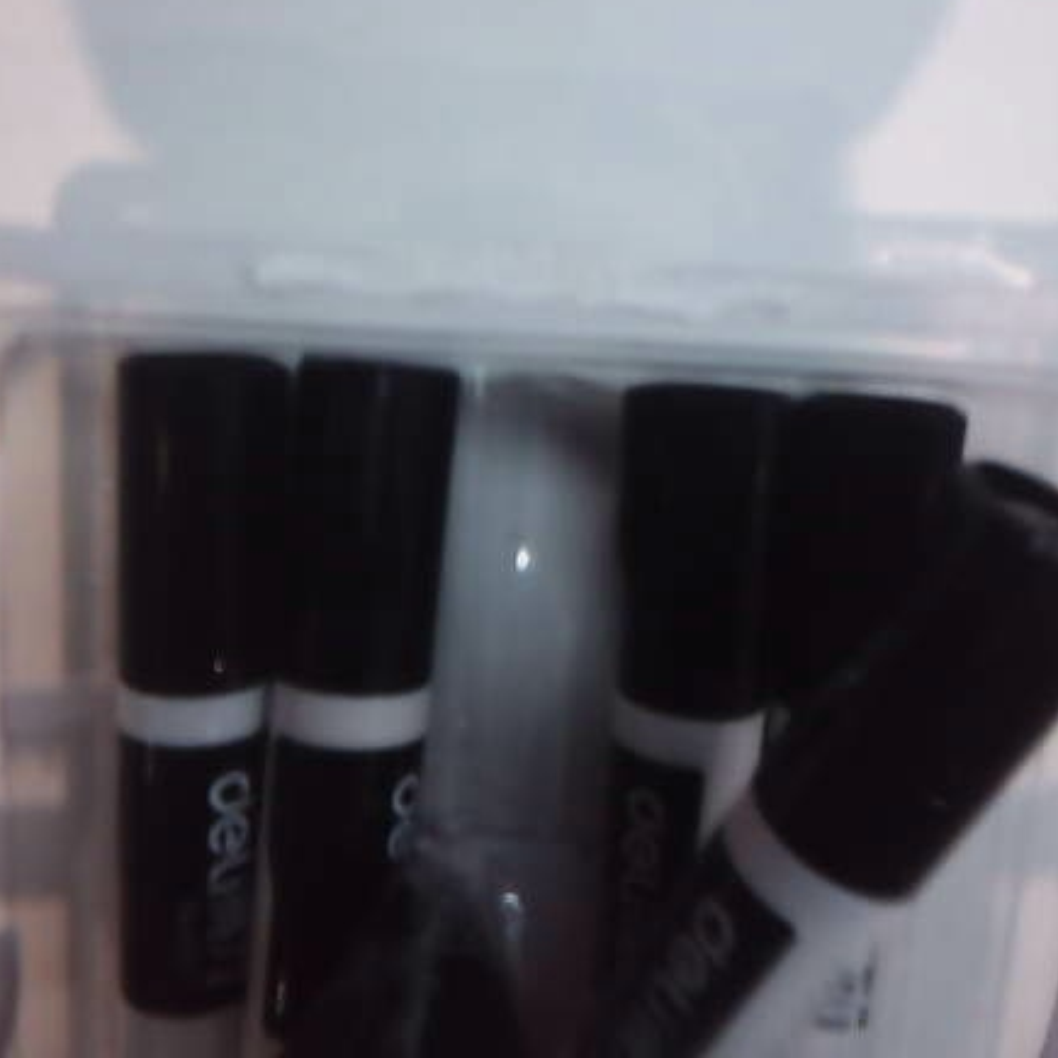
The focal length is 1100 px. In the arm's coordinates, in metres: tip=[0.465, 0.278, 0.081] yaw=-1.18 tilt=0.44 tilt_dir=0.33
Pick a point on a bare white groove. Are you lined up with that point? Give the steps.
Bare white groove: at (524, 597)
Spot straight below the gripper: (447, 780)
Offset right in the picture: about 0.008 m
Offset up in the picture: about 0.020 m
Picture right, in the arm's axes = (cos(yaw), sin(yaw)) = (cos(-1.18), sin(-1.18)) = (0.381, -0.925)
Picture up, in the arm's axes = (-sin(yaw), cos(yaw)) = (0.925, 0.381)
Move = offset right * picture right + offset up * picture up = 0.008 * (0.381, -0.925) + 0.020 * (0.925, 0.381) = (0.022, 0.000) m
New position = tip + move = (0.465, 0.278) + (0.022, 0.000) = (0.487, 0.278) m
Length of the move = sqrt(0.022^2 + 0.000^2) = 0.022 m
Lined up (within 0.02 m)? 0.022 >= 0.02, so no
